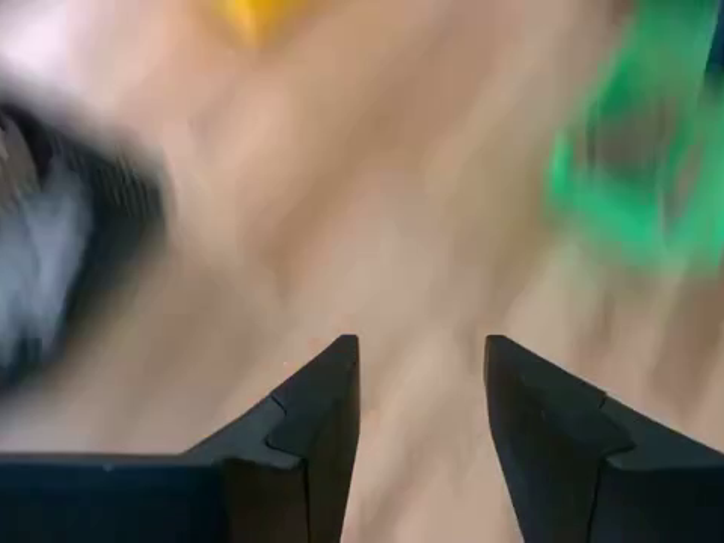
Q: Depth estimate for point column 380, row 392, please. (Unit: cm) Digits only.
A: 29.5
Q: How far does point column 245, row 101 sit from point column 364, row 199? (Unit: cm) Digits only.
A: 10.5
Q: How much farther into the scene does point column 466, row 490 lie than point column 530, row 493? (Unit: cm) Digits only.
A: 20.6
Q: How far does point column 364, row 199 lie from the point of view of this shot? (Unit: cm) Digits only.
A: 32.6
